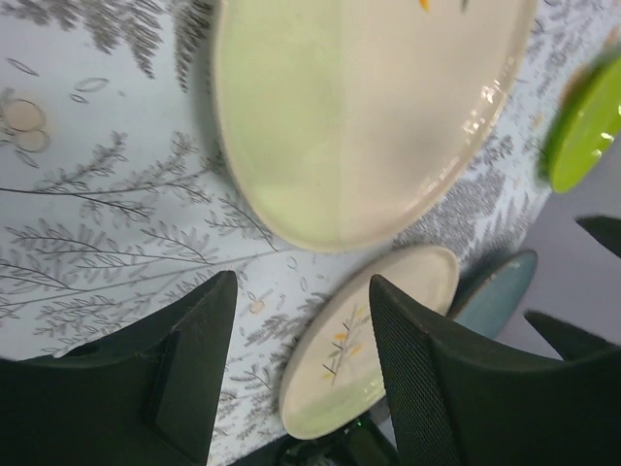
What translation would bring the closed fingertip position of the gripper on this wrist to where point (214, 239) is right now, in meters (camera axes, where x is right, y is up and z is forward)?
(-0.041, 0.017, 0.033)

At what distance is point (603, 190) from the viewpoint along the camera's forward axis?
1.490 feet

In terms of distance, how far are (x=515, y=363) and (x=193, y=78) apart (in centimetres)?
13.2

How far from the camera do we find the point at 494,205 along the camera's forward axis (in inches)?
14.62

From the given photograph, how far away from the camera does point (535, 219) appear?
0.478 metres

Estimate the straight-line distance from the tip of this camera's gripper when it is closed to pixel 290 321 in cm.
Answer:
11.6

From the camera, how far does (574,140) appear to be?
15.15 inches

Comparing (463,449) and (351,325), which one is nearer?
(463,449)

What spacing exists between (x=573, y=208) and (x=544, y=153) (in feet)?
0.465

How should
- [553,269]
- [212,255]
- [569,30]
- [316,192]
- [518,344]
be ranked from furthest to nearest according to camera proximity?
[518,344] → [553,269] → [569,30] → [316,192] → [212,255]

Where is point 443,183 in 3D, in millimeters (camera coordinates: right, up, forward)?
(104, 39, 279)

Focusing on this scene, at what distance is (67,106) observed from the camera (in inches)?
4.67

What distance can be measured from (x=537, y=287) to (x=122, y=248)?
0.543m

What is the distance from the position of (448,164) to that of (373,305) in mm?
179

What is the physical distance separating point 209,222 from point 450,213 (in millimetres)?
223

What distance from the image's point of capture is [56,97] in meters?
0.116

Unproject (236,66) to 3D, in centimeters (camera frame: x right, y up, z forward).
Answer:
(-2.5, 6.5, 14.5)

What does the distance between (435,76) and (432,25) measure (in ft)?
0.096

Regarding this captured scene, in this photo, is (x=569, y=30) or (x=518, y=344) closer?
(x=569, y=30)

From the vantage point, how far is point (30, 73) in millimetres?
109

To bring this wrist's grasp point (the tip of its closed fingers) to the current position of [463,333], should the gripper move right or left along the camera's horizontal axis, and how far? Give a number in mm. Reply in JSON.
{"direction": "right", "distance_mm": 39}

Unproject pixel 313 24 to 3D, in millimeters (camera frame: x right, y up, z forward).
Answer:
(5, 87, 156)

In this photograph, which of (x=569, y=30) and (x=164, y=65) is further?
(x=569, y=30)

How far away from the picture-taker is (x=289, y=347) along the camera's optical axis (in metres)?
0.274

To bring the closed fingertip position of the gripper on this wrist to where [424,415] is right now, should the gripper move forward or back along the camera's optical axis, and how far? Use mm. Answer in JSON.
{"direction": "back", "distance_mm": 69}

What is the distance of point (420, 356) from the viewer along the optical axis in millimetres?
83

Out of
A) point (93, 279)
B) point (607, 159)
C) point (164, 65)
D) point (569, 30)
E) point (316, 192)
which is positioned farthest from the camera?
point (607, 159)
